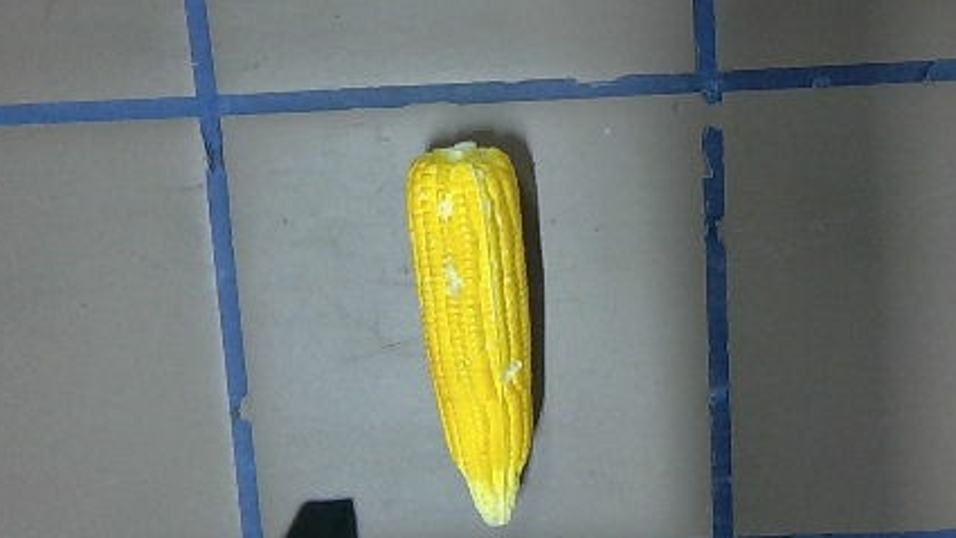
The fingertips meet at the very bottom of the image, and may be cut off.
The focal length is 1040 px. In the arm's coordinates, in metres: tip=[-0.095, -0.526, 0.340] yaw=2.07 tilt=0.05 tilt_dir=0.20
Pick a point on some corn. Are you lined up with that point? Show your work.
Corn: at (462, 196)
Going straight down, the gripper lands at: (623, 153)
Offset right in the picture ≈ -0.071 m
Offset up in the picture ≈ -0.011 m
Picture right, in the arm's axes = (cos(yaw), sin(yaw)) = (cos(2.07), sin(2.07)) = (-0.479, 0.878)
Picture up, in the arm's axes = (-sin(yaw), cos(yaw)) = (-0.878, -0.479)
Move = offset right * picture right + offset up * picture up = -0.071 * (-0.479, 0.878) + (-0.011) * (-0.878, -0.479) = (0.044, -0.057) m
Target = tip + move = (-0.095, -0.526) + (0.044, -0.057) = (-0.051, -0.583) m
Length of the move = sqrt(0.044^2 + (-0.057)^2) = 0.072 m
Lined up (within 0.02 m)? 0.072 >= 0.02, so no
